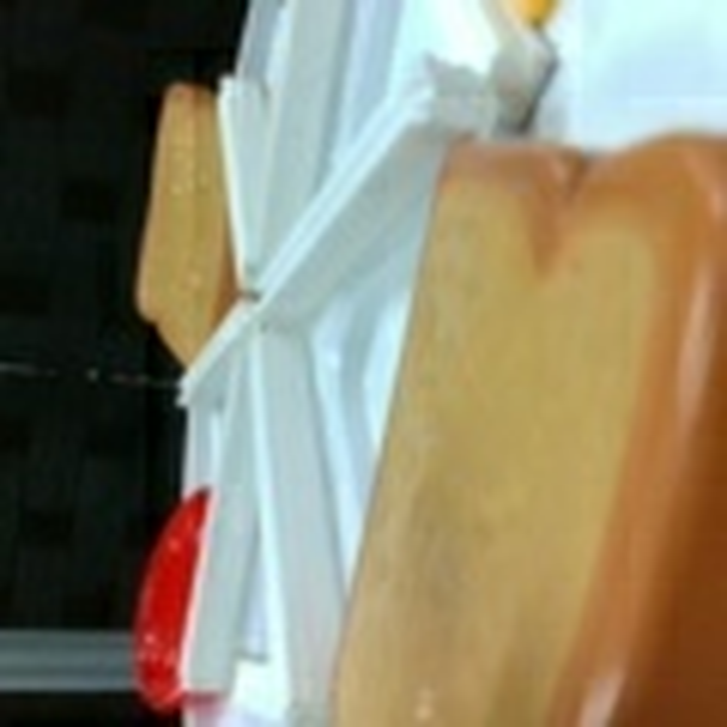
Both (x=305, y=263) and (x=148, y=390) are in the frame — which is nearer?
(x=305, y=263)

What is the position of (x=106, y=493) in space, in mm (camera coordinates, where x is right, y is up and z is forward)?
(-212, -75, 682)

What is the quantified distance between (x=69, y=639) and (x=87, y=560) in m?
0.17

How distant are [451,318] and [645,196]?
1.76 inches

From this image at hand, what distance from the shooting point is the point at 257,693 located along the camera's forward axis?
194 mm

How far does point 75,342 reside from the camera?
0.64 meters

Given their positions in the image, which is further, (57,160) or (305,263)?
(57,160)

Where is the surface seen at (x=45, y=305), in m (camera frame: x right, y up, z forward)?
(-0.236, 0.059, 0.628)

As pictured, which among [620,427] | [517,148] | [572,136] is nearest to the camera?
[620,427]

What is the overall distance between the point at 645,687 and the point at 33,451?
669 mm

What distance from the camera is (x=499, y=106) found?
0.402 feet

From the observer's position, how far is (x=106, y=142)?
58.8 centimetres

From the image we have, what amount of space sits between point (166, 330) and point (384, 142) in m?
0.20

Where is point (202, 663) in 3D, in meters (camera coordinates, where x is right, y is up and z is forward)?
(-0.044, -0.062, 0.212)

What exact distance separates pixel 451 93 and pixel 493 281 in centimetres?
4.0

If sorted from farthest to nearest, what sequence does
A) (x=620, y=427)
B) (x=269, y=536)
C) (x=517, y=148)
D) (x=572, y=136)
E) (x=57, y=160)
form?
1. (x=57, y=160)
2. (x=269, y=536)
3. (x=572, y=136)
4. (x=517, y=148)
5. (x=620, y=427)

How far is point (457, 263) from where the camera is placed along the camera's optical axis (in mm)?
98

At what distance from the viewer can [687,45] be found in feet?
0.28

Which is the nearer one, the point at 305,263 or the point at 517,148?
the point at 517,148

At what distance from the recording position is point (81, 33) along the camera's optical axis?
558mm

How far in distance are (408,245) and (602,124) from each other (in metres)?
0.05

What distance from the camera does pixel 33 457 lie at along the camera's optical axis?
0.66 meters

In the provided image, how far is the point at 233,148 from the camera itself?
0.23 m
